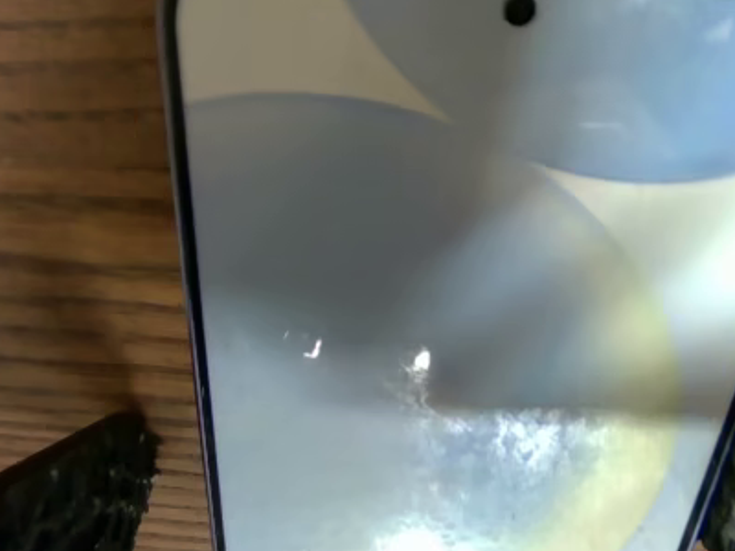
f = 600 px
left or right for the phone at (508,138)
Answer:
right
Can you tell how far the phone is from the camera?
Answer:
6.9 cm
